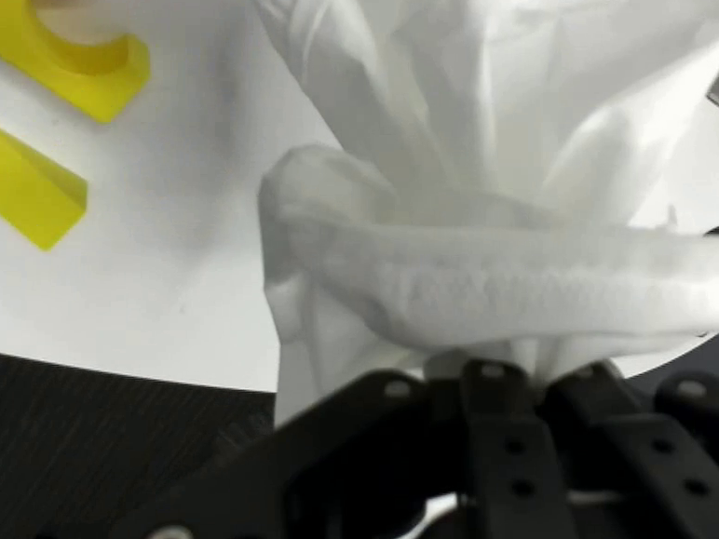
What's the distance from my viewpoint to pixel (340, 401), in inches?
Answer: 4.6 inches
Estimate the distance between the camera and pixel (450, 236). Give it in inches.
Answer: 4.9 inches
Estimate the true distance between pixel (340, 401) and pixel (450, 236). Give it in inches.
Answer: 1.4 inches
Is pixel (262, 371) less than 10 inches from the camera? Reply YES or NO.
Answer: NO
Please report the distance between the lens and pixel (712, 291). Give it in inches.
Answer: 4.7 inches
Distance, pixel (481, 434) to pixel (712, 291), in inches?
Answer: 2.0 inches
Does the camera see pixel (652, 168) from a shorter distance than pixel (481, 434)? Reply YES or NO.
Answer: NO
